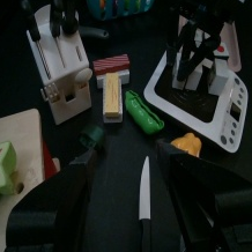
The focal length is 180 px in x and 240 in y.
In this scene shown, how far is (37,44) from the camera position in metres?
0.254

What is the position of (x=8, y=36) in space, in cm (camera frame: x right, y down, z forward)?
(-28.7, -16.4, 43.3)

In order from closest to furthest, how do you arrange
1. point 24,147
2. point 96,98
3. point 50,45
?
point 24,147 < point 50,45 < point 96,98

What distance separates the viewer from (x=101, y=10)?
0.442 meters

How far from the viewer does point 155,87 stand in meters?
0.345

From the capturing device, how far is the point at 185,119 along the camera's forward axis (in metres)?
0.314

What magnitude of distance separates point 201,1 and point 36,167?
0.890ft

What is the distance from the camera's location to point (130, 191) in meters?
0.286

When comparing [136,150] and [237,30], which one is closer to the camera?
[136,150]

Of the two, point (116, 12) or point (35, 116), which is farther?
point (116, 12)

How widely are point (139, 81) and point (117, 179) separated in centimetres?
16.5

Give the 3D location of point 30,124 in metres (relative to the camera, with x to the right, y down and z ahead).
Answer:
(-0.107, -0.001, 0.202)

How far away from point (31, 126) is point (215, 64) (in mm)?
307

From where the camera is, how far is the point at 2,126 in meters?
0.200

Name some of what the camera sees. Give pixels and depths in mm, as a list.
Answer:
- small knife (142, 192): 270 mm

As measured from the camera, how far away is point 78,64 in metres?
0.263

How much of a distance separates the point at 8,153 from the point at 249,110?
40.6 centimetres

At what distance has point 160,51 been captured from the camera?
0.418m
